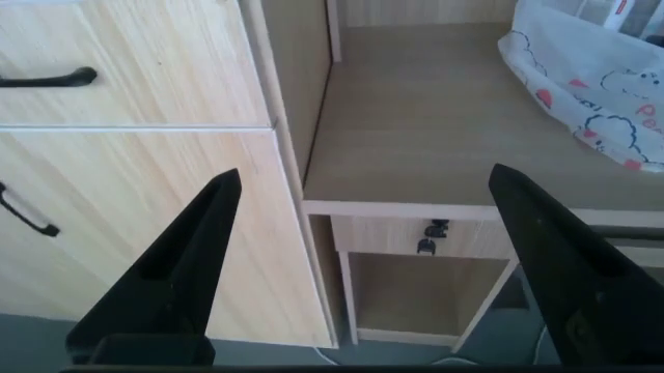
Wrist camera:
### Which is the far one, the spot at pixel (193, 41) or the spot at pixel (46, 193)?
The spot at pixel (46, 193), by depth.

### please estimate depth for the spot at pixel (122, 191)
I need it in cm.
Roughly 43.4cm.

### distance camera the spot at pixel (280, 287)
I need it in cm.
61.4cm.

